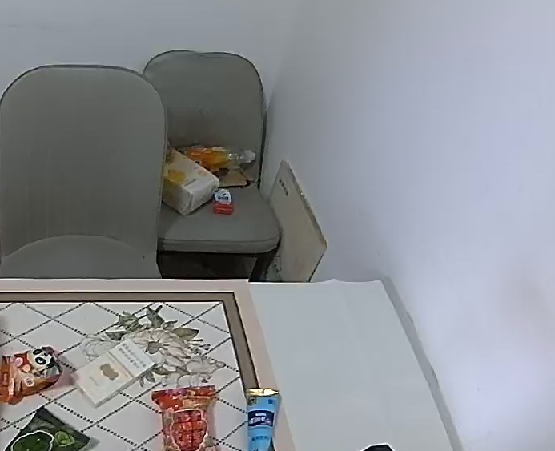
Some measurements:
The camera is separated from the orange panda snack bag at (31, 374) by 20.5 in.
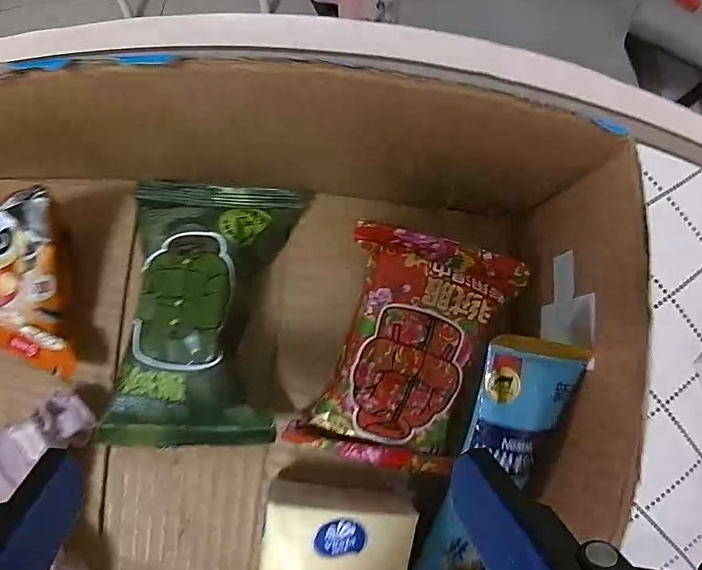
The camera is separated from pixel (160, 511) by 8.4 in.
